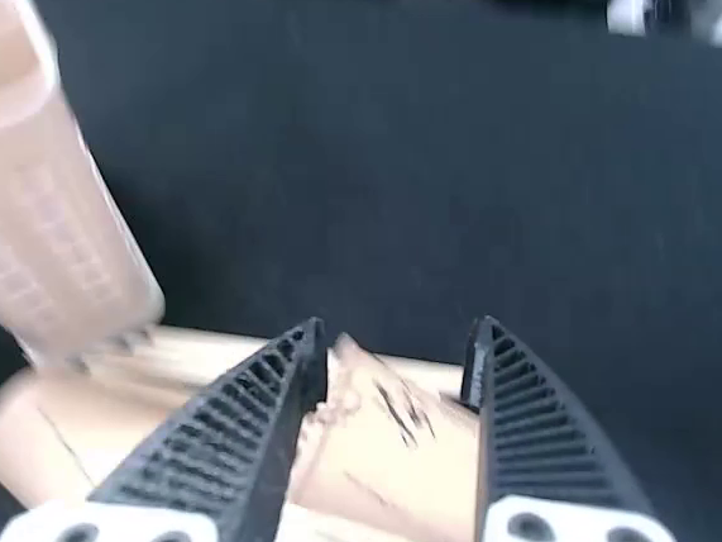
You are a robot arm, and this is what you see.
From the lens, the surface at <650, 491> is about 274 millimetres away.
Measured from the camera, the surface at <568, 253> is 321 millimetres away.
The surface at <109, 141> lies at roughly 353 millimetres from the camera.
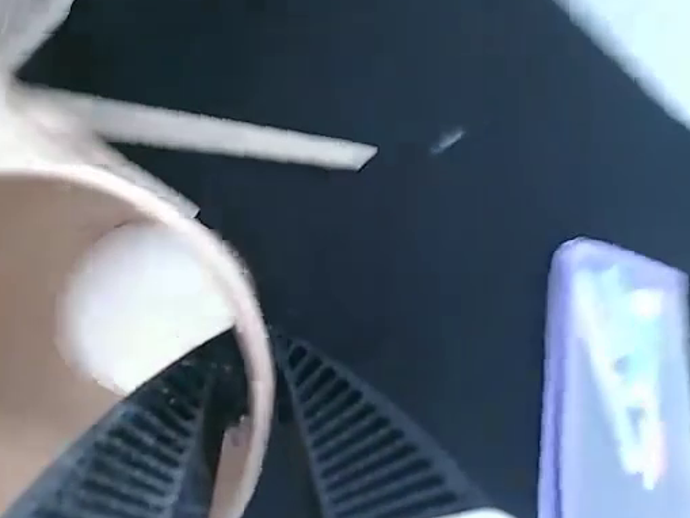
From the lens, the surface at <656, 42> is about 496 millimetres away.
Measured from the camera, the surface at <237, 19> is 293 millimetres away.
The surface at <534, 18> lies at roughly 417 millimetres from the camera.
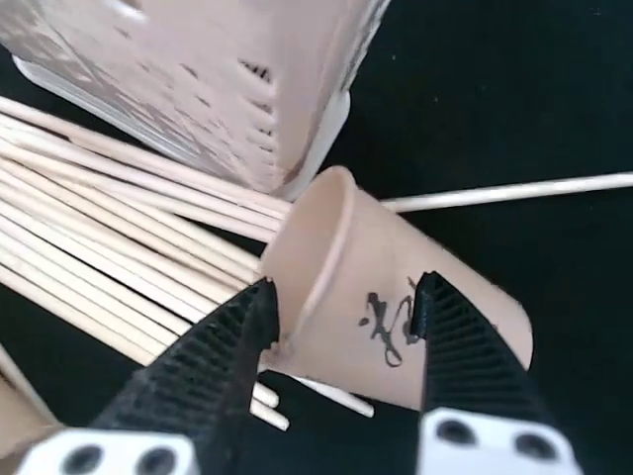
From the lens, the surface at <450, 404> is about 86 millimetres away.
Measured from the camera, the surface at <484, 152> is 208 millimetres away.
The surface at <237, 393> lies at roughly 98 millimetres from the camera.
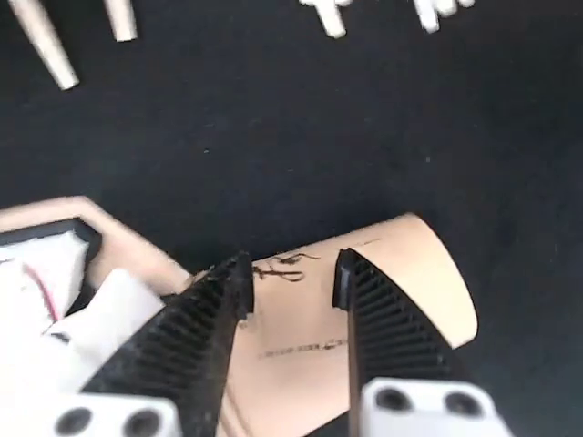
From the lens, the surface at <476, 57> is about 149 millimetres away.
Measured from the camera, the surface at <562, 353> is 211 millimetres away.
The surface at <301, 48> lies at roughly 146 millimetres from the camera.
